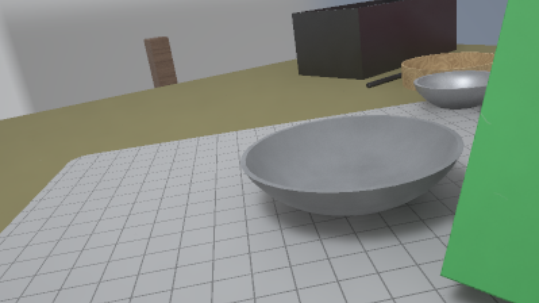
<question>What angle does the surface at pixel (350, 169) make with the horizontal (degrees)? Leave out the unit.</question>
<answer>2</answer>
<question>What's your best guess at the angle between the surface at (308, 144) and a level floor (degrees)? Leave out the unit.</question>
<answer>49</answer>
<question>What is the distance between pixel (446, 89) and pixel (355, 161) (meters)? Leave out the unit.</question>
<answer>0.138</answer>
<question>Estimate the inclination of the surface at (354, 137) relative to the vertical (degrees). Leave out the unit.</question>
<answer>42</answer>
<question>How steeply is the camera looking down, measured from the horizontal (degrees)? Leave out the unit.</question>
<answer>19</answer>
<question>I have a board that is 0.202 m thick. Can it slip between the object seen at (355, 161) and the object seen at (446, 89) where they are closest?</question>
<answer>nope</answer>
